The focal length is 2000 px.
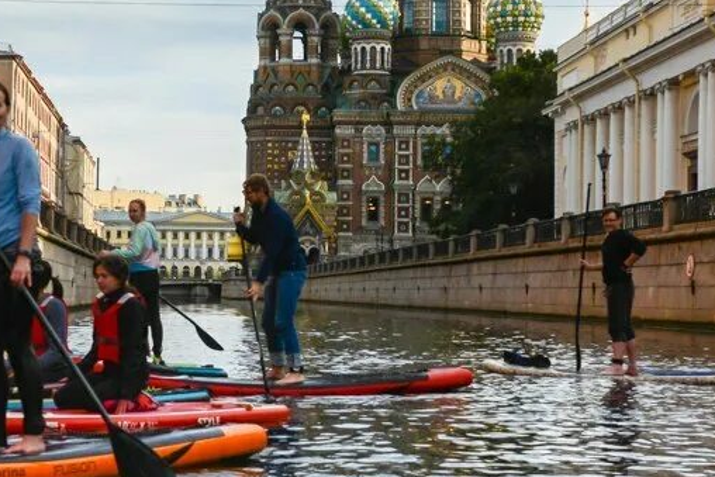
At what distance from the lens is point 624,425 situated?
1416cm

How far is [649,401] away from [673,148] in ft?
164

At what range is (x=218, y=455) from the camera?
427 inches

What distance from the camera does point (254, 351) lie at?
92.5 ft

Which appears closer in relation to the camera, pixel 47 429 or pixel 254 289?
pixel 47 429

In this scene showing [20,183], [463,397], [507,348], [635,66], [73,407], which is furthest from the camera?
[635,66]

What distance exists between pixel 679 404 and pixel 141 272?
6948 mm

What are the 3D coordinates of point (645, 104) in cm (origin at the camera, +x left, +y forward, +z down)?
(-1002, 6984, -466)

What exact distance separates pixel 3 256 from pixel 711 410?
24.8 feet

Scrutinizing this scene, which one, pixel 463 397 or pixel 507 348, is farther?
pixel 507 348

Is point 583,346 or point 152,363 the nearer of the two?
point 152,363

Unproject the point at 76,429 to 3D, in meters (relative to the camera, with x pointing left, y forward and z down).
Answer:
(1.61, 11.50, 1.10)

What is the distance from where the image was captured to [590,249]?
47.7 metres

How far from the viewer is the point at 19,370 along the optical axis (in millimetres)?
10019

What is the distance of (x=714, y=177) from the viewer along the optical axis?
5938 centimetres

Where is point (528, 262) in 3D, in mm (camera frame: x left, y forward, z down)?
(-5118, 60135, 712)

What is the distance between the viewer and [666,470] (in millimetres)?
10997

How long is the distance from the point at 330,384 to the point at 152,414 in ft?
15.0

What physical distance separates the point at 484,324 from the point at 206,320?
11.5 meters

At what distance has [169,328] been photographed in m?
47.1

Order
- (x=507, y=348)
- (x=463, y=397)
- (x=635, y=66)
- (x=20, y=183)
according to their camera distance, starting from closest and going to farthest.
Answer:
1. (x=20, y=183)
2. (x=463, y=397)
3. (x=507, y=348)
4. (x=635, y=66)

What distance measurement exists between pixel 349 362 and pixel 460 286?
163ft

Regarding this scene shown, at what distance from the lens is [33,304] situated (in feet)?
32.1
